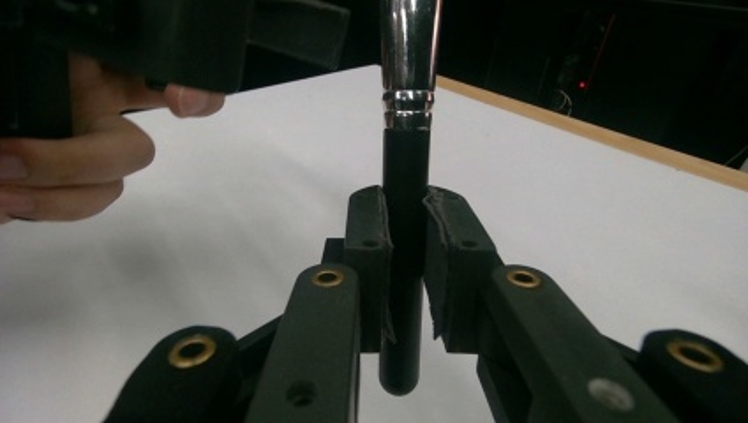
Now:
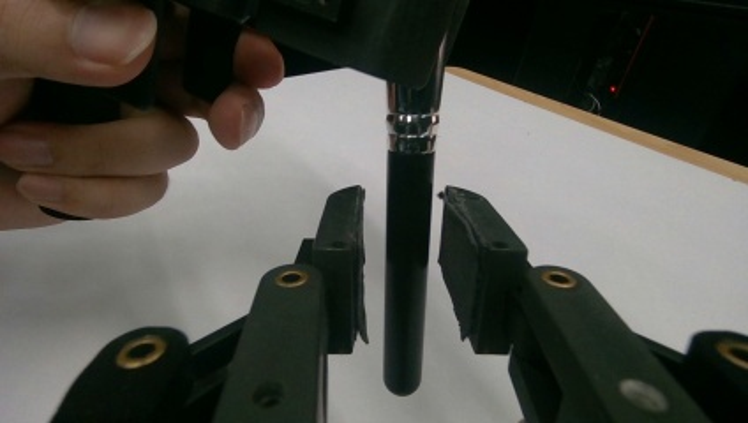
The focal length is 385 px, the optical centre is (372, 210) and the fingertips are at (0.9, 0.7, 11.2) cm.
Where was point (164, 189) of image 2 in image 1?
[121, 190]
